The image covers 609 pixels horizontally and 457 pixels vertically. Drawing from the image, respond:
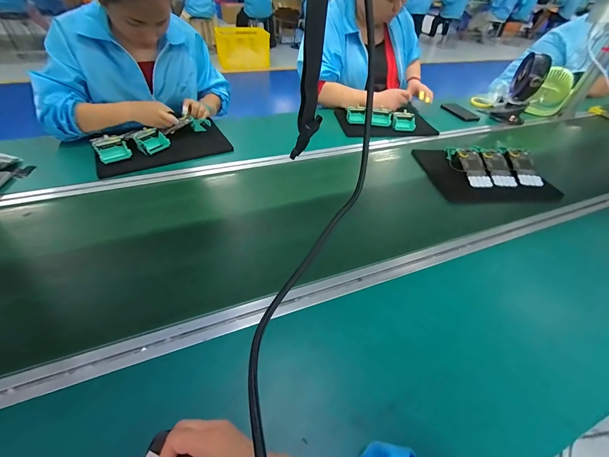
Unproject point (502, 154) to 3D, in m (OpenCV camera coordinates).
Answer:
(0.611, -0.227, 0.861)

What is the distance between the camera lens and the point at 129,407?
1.180ft

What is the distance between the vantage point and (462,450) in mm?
368

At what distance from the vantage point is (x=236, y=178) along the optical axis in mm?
756

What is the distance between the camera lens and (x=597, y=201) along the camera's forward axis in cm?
79.2

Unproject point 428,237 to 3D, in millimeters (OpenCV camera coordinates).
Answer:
(383, 28, 863)

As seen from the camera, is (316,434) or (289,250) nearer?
(316,434)

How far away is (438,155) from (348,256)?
1.419ft

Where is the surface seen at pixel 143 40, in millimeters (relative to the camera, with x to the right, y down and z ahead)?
(-440, -515, 763)

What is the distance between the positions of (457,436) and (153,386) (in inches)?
16.45

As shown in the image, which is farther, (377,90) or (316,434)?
(377,90)

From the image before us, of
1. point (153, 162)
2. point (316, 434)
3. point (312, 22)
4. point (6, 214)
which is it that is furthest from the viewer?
point (153, 162)

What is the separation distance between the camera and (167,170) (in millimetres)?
755

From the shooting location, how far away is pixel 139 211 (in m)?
0.67

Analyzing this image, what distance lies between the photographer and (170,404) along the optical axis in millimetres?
388

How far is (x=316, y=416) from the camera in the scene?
44.2 centimetres

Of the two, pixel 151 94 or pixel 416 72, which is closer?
pixel 151 94

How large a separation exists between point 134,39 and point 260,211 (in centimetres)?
59.4

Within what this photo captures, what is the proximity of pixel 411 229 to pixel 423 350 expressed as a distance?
48.2 centimetres

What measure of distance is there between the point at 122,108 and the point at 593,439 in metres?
1.93

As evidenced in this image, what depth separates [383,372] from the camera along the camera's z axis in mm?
456

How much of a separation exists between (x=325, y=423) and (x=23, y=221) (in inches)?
27.96

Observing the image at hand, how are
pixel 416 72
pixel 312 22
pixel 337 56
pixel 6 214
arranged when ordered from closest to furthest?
pixel 312 22, pixel 6 214, pixel 337 56, pixel 416 72
